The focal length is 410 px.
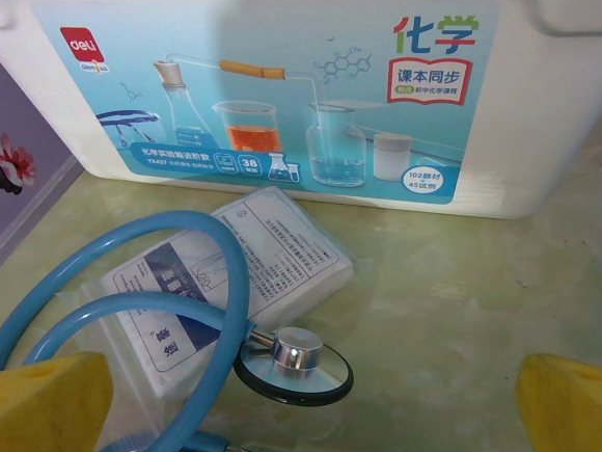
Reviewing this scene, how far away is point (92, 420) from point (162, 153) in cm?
15.8

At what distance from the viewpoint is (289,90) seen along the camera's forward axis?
0.554ft

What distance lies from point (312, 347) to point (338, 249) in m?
0.052

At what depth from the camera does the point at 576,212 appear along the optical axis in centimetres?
21.0

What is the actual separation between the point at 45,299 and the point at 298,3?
0.180 metres

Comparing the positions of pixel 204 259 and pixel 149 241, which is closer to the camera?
pixel 204 259

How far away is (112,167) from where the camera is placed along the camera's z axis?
9.65 inches

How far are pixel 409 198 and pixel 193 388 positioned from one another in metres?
0.131

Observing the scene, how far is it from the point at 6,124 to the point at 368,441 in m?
0.327

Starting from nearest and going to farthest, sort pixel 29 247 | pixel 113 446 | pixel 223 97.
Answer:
pixel 113 446 < pixel 223 97 < pixel 29 247

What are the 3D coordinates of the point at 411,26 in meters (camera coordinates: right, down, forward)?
(0.037, -0.068, 0.136)

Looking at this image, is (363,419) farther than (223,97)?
No

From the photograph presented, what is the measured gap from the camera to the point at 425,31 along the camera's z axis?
136mm

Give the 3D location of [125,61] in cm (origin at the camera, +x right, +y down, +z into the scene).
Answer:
(-7.7, -7.2, 17.7)

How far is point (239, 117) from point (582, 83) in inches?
5.34

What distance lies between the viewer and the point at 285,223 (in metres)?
0.196

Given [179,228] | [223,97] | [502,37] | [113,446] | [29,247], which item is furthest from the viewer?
[29,247]

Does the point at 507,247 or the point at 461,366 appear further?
the point at 507,247

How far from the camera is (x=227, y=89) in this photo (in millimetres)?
176

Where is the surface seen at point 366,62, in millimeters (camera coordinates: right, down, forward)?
(25, -61, 151)

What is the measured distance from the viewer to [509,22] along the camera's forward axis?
5.03 inches

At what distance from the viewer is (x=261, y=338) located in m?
0.156

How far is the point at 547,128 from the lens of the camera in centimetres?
15.6
